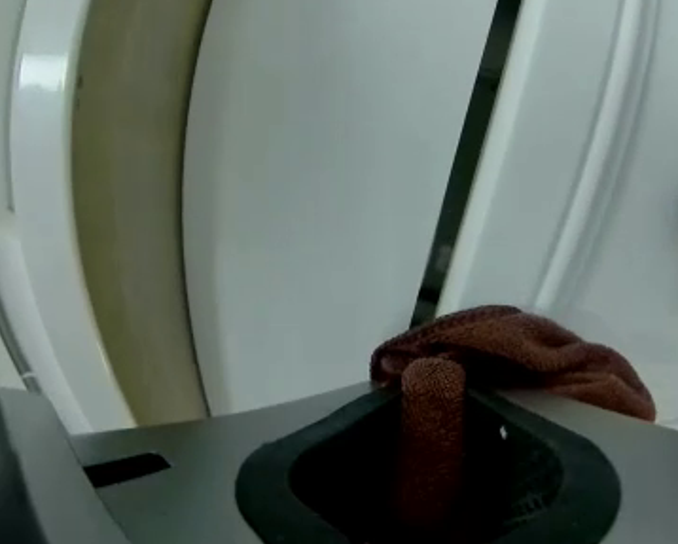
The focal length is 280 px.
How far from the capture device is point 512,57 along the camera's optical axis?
0.183 feet

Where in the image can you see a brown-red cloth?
[519,342]

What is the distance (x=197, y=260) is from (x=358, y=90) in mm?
84

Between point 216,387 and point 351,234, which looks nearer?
point 351,234

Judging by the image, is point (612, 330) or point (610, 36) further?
point (612, 330)

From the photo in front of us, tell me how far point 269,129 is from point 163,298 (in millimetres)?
80

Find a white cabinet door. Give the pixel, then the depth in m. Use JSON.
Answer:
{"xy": [324, 99], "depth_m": 0.076}

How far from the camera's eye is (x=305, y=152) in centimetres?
8.4

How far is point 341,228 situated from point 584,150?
81 mm

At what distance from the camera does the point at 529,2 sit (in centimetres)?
4.7

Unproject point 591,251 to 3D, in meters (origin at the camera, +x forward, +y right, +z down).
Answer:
(0.073, 0.085, -0.005)

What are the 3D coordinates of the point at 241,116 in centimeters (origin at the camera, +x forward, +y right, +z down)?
(8.4, -3.3, -4.7)

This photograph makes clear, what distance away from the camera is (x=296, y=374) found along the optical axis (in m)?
0.123

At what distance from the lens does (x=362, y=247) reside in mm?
92

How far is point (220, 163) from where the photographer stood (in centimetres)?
9.2

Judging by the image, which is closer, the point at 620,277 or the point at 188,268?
the point at 620,277

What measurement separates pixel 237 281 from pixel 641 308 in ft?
0.534

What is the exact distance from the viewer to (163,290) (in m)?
0.115

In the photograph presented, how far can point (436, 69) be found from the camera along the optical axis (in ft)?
0.211
